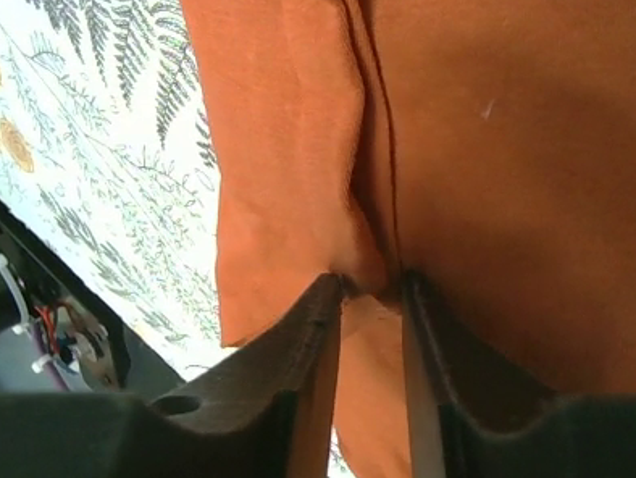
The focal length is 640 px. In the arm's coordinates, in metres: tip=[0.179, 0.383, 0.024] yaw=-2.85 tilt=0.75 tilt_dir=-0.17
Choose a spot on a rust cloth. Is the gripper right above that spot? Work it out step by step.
Rust cloth: at (481, 33)
Going straight down, the gripper lands at: (370, 287)
Gap right in the image ≈ 0.024 m
Gap up in the image ≈ 0.065 m
Image right, in the arm's axes = (cos(yaw), sin(yaw)) = (cos(-2.85), sin(-2.85)) = (-0.958, -0.287)
Image up, in the arm's axes = (-sin(yaw), cos(yaw)) = (0.287, -0.958)
Move = gap right * image right + gap up * image up = 0.024 * (-0.958, -0.287) + 0.065 * (0.287, -0.958) = (-0.004, -0.069) m
New position = tip + move = (0.179, 0.383) + (-0.004, -0.069) = (0.175, 0.314) m
Length of the move = sqrt((-0.004)^2 + (-0.069)^2) = 0.069 m
Lined up (within 0.02 m)? 0.069 >= 0.02, so no
